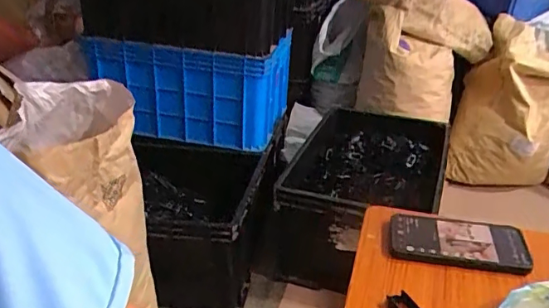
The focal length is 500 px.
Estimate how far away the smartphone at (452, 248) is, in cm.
61.5
